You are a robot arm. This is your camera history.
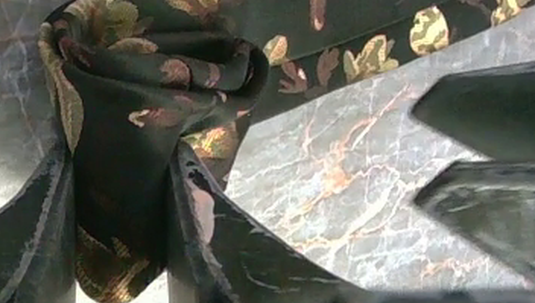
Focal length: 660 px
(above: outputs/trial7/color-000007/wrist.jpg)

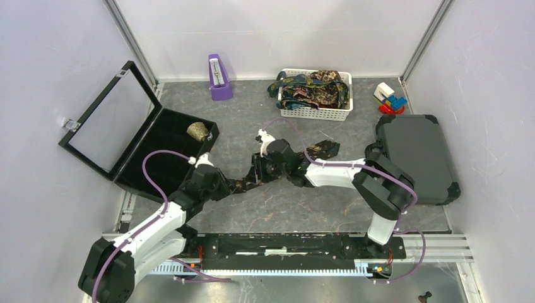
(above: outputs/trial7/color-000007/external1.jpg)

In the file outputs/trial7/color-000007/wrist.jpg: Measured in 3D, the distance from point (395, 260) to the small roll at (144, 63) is 0.188 metres.
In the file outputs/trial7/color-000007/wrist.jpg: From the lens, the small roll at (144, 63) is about 0.123 metres away.
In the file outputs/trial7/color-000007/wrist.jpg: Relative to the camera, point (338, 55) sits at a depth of 0.210 metres.
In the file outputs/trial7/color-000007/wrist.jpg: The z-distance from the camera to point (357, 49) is 0.215 metres.
